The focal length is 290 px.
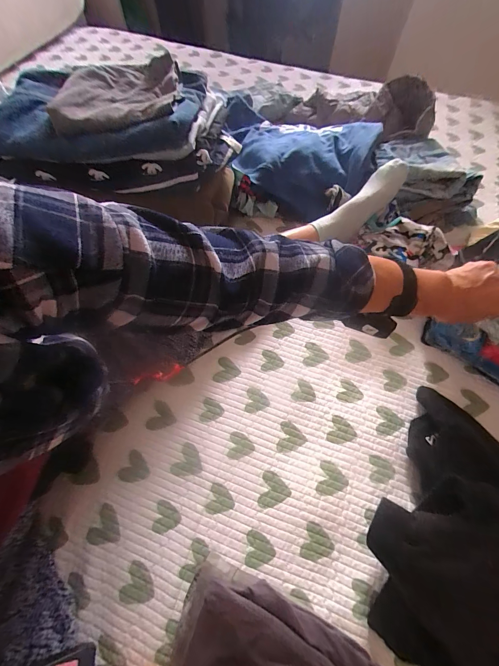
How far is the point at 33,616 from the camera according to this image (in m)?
0.377

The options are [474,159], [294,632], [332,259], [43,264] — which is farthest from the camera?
[474,159]

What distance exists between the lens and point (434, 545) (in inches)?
14.00

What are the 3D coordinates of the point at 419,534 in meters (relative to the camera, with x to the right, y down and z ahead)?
(0.214, 0.253, 0.367)

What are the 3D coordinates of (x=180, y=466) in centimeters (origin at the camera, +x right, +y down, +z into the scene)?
(-11.7, 22.5, 49.3)

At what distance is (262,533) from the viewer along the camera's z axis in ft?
1.463

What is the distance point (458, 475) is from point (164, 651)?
1.513 ft

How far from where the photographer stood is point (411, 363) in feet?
1.889

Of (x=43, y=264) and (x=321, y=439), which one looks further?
(x=321, y=439)

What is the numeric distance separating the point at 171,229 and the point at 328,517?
470 millimetres

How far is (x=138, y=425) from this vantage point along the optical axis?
1.708 feet

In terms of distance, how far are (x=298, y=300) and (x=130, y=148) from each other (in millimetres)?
400

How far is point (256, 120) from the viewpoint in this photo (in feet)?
2.800

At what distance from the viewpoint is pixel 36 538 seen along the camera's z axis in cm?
43.7

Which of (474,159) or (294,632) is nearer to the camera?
(294,632)

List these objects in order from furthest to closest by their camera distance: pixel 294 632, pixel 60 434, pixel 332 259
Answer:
pixel 294 632 → pixel 332 259 → pixel 60 434

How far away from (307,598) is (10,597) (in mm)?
393

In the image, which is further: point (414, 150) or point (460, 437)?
point (414, 150)

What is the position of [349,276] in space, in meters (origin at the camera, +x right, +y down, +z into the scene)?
(0.100, -0.056, 0.291)

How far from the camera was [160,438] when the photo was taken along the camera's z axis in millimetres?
513

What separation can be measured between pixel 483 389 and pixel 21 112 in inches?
37.72

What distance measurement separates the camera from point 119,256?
18.1cm

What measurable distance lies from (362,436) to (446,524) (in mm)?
167
